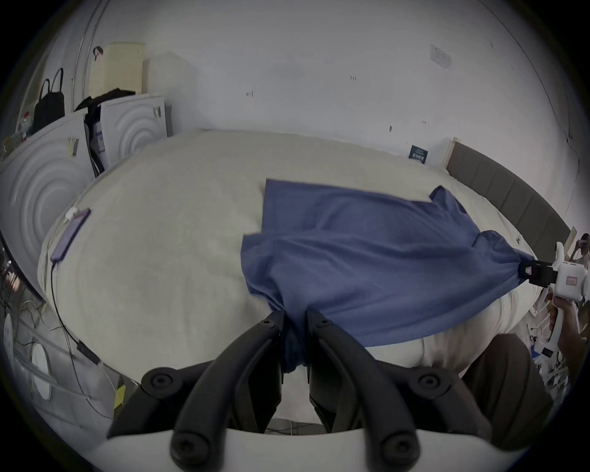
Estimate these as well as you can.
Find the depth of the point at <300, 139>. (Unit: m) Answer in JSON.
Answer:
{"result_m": 0.781}
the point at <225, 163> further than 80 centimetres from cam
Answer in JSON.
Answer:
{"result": false}
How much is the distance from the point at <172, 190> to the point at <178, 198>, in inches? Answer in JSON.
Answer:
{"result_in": 1.9}
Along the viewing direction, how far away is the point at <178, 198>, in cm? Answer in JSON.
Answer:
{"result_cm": 28.3}
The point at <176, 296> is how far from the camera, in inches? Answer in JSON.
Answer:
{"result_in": 6.0}
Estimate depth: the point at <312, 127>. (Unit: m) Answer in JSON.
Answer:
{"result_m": 1.012}
